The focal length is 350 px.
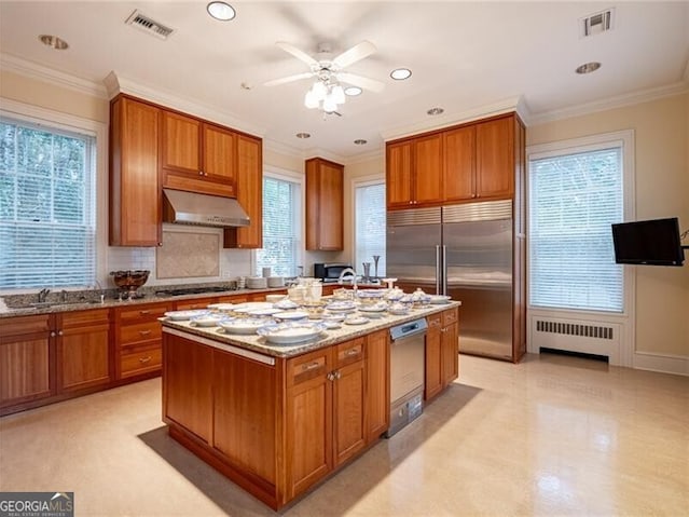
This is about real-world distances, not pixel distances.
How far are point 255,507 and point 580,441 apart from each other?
2237 millimetres

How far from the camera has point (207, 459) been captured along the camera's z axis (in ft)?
7.36

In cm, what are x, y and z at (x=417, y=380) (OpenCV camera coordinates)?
(60, 99, 289)

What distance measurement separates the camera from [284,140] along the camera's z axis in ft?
19.1

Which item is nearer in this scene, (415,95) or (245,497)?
(245,497)

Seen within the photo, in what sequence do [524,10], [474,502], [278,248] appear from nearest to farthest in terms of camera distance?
[474,502]
[524,10]
[278,248]

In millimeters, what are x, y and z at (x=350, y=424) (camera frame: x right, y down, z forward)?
(40, 1023, 2186)

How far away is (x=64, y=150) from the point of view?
147 inches

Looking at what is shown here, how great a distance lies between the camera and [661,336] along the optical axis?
13.3 ft

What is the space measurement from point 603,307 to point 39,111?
660cm

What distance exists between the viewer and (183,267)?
463cm

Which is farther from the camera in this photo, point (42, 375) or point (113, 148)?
point (113, 148)

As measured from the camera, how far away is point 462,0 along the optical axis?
2.60 metres

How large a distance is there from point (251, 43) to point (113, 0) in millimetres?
1026

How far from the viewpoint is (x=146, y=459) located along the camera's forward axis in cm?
230

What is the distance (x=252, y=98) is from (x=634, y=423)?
16.0 feet

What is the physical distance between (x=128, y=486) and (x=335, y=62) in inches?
125

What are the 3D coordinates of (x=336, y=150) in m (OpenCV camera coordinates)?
(-0.13, -1.94, 6.37)

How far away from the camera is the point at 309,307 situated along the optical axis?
116 inches

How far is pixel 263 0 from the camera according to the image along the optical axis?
103 inches

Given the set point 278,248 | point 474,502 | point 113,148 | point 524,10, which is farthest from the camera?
point 278,248

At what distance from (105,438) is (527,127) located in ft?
18.8

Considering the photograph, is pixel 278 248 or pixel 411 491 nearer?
pixel 411 491
